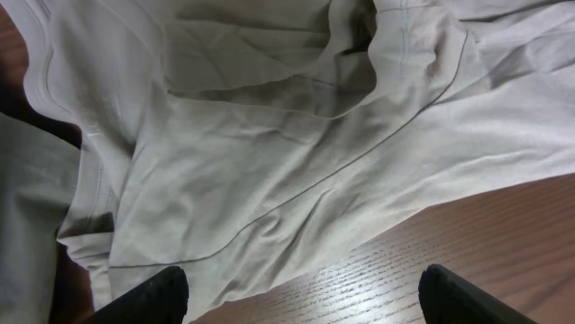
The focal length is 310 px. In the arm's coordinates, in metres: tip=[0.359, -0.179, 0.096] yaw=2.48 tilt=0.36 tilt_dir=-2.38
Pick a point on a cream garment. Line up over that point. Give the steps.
Cream garment: at (281, 132)
Spot straight below the gripper: (293, 207)
Gap right in the image ≈ -0.008 m
Gap up in the image ≈ 0.046 m
Image right, in the arm's axes = (cos(yaw), sin(yaw)) = (cos(2.48), sin(2.48)) = (-0.789, 0.614)
Image up, in the arm's axes = (-sin(yaw), cos(yaw)) = (-0.614, -0.789)
Move = gap right × image right + gap up × image up = -0.008 × (-0.789, 0.614) + 0.046 × (-0.614, -0.789) = (-0.022, -0.041) m
New position = tip + move = (0.359, -0.179) + (-0.022, -0.041) = (0.337, -0.220) m
Distance to move = √((-0.022)² + (-0.041)²) = 0.047 m
Lined up before moving (within 0.02 m)? 0.047 ≥ 0.02, so no
